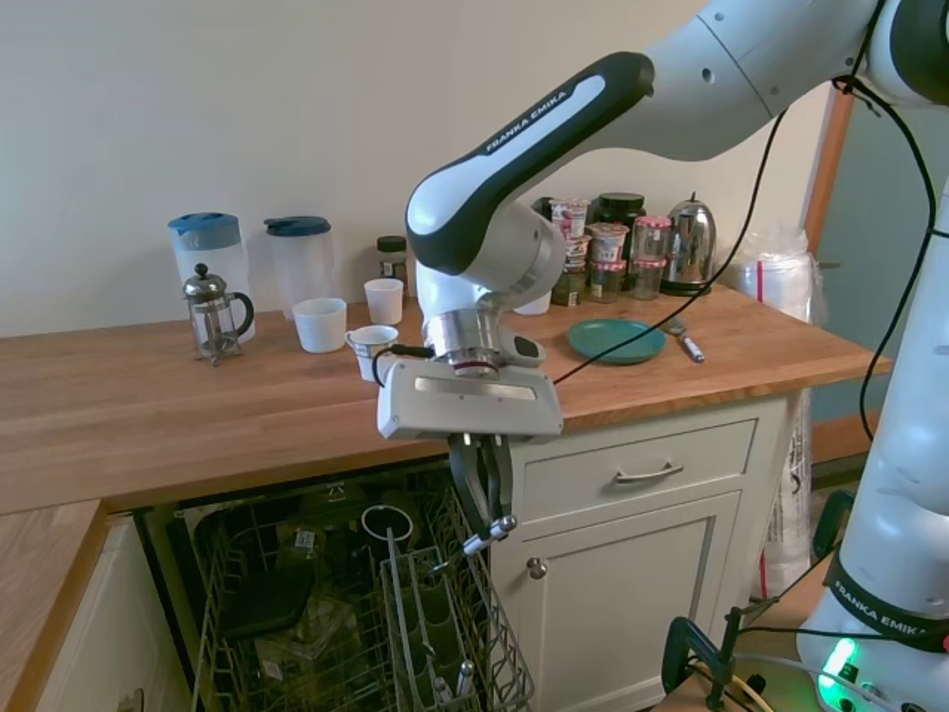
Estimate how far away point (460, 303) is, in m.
0.622
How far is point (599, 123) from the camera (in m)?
0.475
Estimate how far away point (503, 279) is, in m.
0.582
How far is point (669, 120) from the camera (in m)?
0.476
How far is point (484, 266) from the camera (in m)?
0.557
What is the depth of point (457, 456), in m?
0.586
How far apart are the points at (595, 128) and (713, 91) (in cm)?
9.4
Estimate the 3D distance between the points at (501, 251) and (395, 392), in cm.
16.7
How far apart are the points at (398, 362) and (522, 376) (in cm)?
14.1
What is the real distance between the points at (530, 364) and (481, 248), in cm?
15.8
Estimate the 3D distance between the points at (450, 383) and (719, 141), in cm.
32.6
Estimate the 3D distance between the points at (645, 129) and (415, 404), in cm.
31.3
